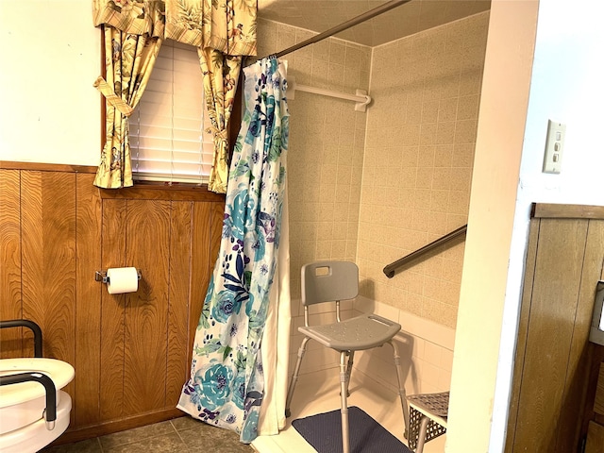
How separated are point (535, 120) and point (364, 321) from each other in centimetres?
156

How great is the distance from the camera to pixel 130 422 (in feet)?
7.03

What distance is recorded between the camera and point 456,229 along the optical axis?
2254 millimetres

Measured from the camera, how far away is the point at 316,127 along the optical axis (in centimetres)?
261

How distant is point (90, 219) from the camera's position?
1.94 m

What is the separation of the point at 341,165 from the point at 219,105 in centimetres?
93

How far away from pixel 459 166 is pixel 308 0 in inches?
44.6

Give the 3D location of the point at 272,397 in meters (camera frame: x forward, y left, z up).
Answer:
(2.17, 0.15, -0.87)

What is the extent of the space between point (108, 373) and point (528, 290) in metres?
1.88

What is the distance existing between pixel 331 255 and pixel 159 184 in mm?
1183

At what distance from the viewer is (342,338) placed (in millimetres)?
2037

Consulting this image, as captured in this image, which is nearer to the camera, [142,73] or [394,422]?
[142,73]

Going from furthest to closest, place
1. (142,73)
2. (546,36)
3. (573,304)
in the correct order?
1. (142,73)
2. (573,304)
3. (546,36)

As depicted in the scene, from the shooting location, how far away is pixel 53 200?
1.86 meters

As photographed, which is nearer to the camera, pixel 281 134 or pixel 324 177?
pixel 281 134

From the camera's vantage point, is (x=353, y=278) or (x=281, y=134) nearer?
(x=281, y=134)

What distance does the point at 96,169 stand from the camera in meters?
1.93

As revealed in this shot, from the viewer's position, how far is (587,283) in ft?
4.15

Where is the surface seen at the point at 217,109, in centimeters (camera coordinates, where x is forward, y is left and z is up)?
(212, 42, 58)

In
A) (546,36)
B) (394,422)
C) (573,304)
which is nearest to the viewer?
(546,36)

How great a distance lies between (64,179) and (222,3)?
110 centimetres

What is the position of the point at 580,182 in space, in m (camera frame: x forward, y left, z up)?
(1.17, -0.76, 0.12)

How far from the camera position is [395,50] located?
8.55 ft
